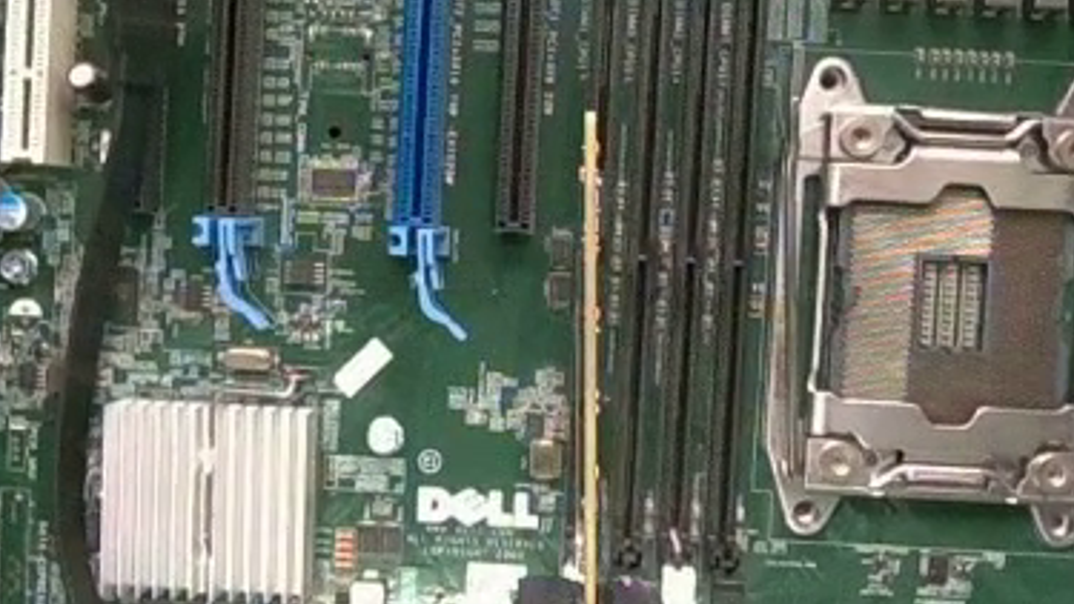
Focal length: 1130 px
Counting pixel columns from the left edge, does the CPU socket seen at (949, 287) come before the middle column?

no

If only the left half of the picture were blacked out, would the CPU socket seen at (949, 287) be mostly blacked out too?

no

